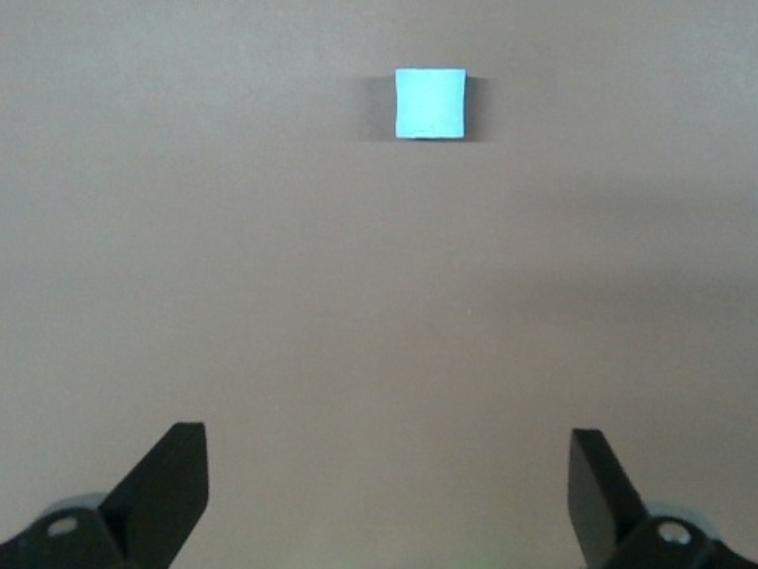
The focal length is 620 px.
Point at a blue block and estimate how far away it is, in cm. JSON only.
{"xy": [431, 92], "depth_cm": 53.6}
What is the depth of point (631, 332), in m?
0.628
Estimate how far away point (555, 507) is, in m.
0.661
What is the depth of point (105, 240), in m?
0.626
